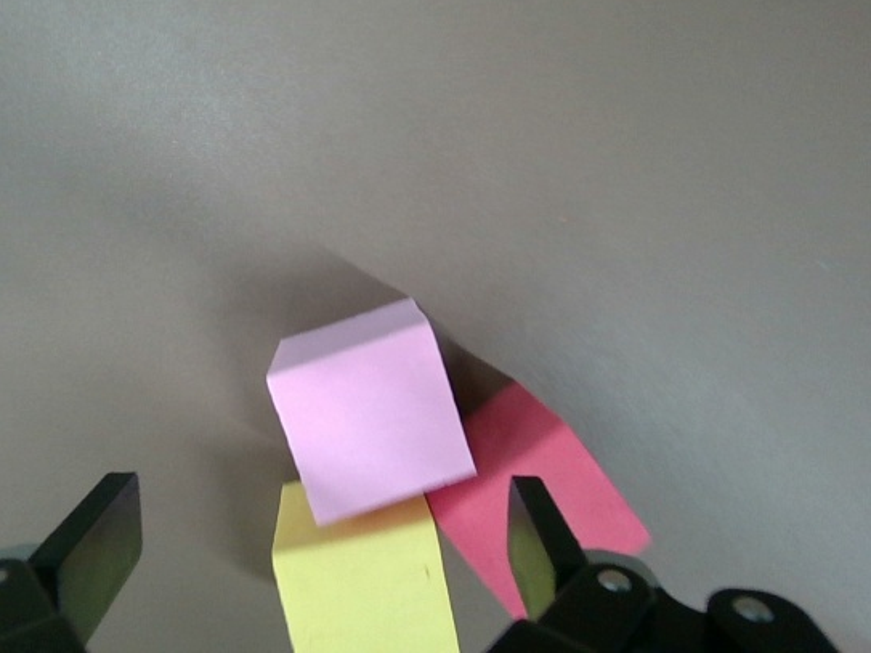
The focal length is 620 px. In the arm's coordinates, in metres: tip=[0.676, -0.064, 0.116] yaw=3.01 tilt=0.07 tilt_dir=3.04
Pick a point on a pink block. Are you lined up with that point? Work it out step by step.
Pink block: pixel (363, 400)
Where the gripper would land: (323, 432)
Error right in the picture: about 0.015 m
Error up in the picture: about 0.012 m
Picture right, in the arm's axes = (cos(yaw), sin(yaw)) = (cos(3.01), sin(3.01)) = (-0.991, 0.131)
Picture up, in the arm's axes = (-sin(yaw), cos(yaw)) = (-0.131, -0.991)
Move = error right * picture right + error up * picture up = 0.015 * (-0.991, 0.131) + 0.012 * (-0.131, -0.991) = (-0.016, -0.010) m
Target = tip + move = (0.676, -0.064) + (-0.016, -0.010) = (0.660, -0.074) m
Length of the move = sqrt((-0.016)^2 + (-0.010)^2) = 0.019 m
Lined up (within 0.02 m)? 0.019 < 0.02, so yes
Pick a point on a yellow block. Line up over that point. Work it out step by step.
Yellow block: pixel (363, 584)
Where the gripper would land: (323, 432)
Error right in the picture: about 0.014 m
Error up in the picture: about -0.059 m
Picture right, in the arm's axes = (cos(yaw), sin(yaw)) = (cos(3.01), sin(3.01)) = (-0.991, 0.131)
Picture up, in the arm's axes = (-sin(yaw), cos(yaw)) = (-0.131, -0.991)
Move = error right * picture right + error up * picture up = 0.014 * (-0.991, 0.131) + (-0.059) * (-0.131, -0.991) = (-0.006, 0.060) m
Target = tip + move = (0.676, -0.064) + (-0.006, 0.060) = (0.670, -0.004) m
Length of the move = sqrt((-0.006)^2 + 0.060^2) = 0.060 m
Lined up before moving (within 0.02 m)? 0.060 >= 0.02, so no
